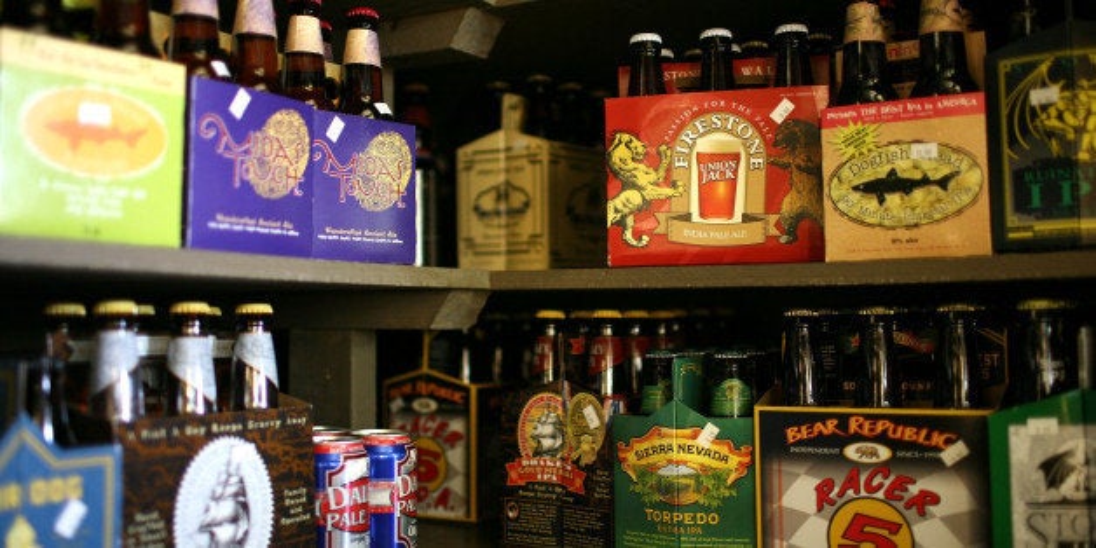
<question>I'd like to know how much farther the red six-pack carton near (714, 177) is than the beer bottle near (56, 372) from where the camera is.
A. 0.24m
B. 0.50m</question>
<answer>A</answer>
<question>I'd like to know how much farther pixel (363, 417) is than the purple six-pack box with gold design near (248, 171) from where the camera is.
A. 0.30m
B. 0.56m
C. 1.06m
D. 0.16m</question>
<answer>A</answer>
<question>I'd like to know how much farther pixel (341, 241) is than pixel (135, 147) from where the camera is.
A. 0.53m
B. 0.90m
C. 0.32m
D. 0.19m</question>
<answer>D</answer>
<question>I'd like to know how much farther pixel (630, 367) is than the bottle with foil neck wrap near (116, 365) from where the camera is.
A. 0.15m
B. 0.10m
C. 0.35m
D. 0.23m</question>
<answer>C</answer>
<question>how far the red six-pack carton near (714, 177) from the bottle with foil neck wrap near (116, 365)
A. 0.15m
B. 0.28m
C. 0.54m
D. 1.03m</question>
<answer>C</answer>
